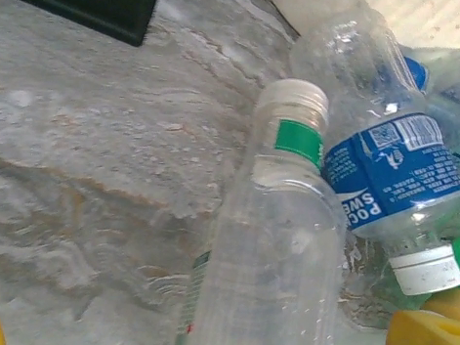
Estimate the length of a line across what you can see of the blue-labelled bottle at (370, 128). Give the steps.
Actual size ≈ 16.0 cm
Opposite edges: (320, 24), (448, 288)
Size in pixels = sqrt((448 - 320)^2 + (288 - 24)^2) = 293 px
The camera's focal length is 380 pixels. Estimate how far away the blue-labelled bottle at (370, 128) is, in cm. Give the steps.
Depth = focal length * actual size / size in pixels = 380 * 16.0 / 293 = 20.8 cm
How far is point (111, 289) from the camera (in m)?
0.184
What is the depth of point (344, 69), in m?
0.211
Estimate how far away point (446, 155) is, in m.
0.197
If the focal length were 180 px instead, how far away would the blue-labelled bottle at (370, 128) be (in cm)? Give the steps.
Depth = focal length * actual size / size in pixels = 180 * 16.0 / 293 = 9.8 cm
